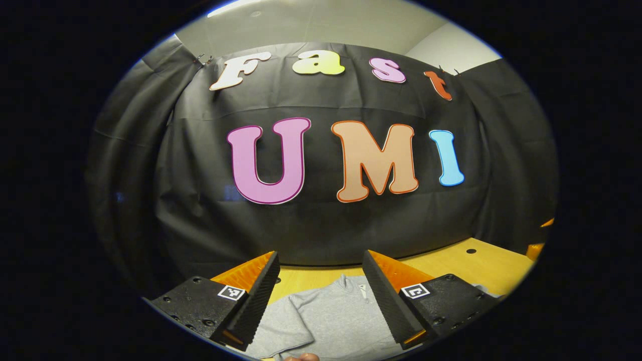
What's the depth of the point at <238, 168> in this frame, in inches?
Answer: Maybe 20.7 in.
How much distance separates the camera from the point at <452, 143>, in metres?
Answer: Roughly 0.517 m.
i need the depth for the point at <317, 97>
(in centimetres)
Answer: Roughly 55.5 cm from the viewpoint.
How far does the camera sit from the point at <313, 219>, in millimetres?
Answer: About 541 mm from the camera.
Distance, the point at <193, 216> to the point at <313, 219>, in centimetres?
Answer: That's roughly 49.8 cm.
